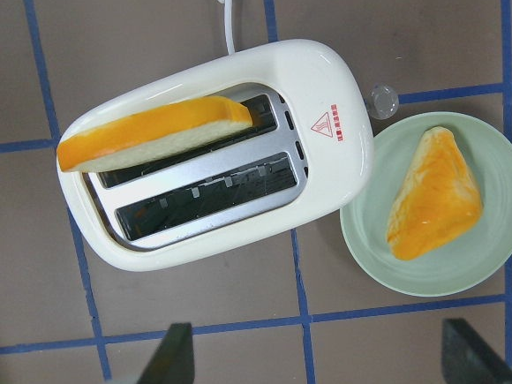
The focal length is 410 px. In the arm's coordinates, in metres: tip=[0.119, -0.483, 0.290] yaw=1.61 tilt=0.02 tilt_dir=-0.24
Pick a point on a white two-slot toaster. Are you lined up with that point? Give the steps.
White two-slot toaster: at (203, 202)
Where the gripper would land: (297, 199)
Gap right in the picture ~ -0.073 m
Gap up in the picture ~ 0.024 m
Picture right, in the arm's axes = (cos(yaw), sin(yaw)) = (cos(1.61), sin(1.61)) = (-0.039, 0.999)
Picture up, in the arm's axes = (-sin(yaw), cos(yaw)) = (-0.999, -0.039)
Move = gap right * picture right + gap up * picture up = -0.073 * (-0.039, 0.999) + 0.024 * (-0.999, -0.039) = (-0.021, -0.074) m
Goal = tip + move = (0.119, -0.483) + (-0.021, -0.074) = (0.098, -0.557) m
Distance to move = sqrt((-0.021)**2 + (-0.074)**2) = 0.077 m
Lined up (within 0.02 m)? 0.077 >= 0.02, so no
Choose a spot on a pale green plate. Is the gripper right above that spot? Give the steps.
Pale green plate: at (455, 267)
Where the gripper would land: (297, 199)
Gap right in the picture ~ 0.174 m
Gap up in the picture ~ -0.079 m
Picture right, in the arm's axes = (cos(yaw), sin(yaw)) = (cos(1.61), sin(1.61)) = (-0.039, 0.999)
Picture up, in the arm's axes = (-sin(yaw), cos(yaw)) = (-0.999, -0.039)
Move = gap right * picture right + gap up * picture up = 0.174 * (-0.039, 0.999) + (-0.079) * (-0.999, -0.039) = (0.072, 0.177) m
Goal = tip + move = (0.119, -0.483) + (0.072, 0.177) = (0.191, -0.306) m
Distance to move = sqrt(0.072**2 + 0.177**2) = 0.191 m
Lined up (within 0.02 m)? 0.191 >= 0.02, so no
